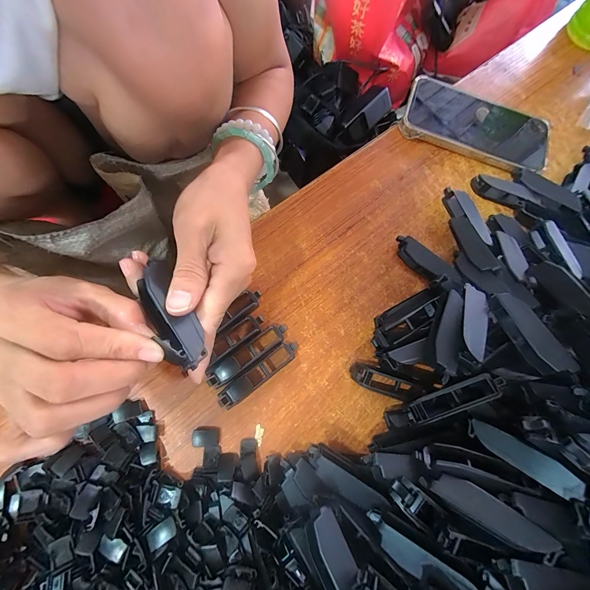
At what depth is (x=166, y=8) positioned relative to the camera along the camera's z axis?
15.4cm

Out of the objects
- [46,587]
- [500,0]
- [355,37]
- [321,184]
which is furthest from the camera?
[500,0]

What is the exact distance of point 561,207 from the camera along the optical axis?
30.2cm

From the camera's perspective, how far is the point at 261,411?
24.3 centimetres

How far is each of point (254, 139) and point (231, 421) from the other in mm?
236

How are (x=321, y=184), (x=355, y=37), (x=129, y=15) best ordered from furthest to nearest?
(x=355, y=37) > (x=321, y=184) > (x=129, y=15)

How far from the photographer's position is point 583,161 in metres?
0.334

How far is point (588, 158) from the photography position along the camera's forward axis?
1.089 feet

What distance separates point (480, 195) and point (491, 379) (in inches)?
8.24

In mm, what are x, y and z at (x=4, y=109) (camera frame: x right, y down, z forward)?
(-206, -132, 204)

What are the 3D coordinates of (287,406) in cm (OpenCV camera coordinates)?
(-0.6, 9.5, 24.6)

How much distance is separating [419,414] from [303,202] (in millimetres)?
219

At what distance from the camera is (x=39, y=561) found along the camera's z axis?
19.2cm

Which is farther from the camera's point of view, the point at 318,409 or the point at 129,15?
the point at 318,409

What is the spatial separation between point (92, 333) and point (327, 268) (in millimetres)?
197

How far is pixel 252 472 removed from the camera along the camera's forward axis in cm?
22.6

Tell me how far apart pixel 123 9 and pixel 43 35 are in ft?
0.174

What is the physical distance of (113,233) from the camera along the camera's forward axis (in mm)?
325

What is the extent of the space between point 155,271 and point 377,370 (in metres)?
0.186

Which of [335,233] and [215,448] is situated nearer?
[215,448]

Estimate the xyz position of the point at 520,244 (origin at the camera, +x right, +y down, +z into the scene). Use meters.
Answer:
(0.221, -0.050, 0.281)

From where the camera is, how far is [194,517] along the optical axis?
0.206m

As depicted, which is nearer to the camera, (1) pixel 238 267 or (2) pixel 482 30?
(1) pixel 238 267
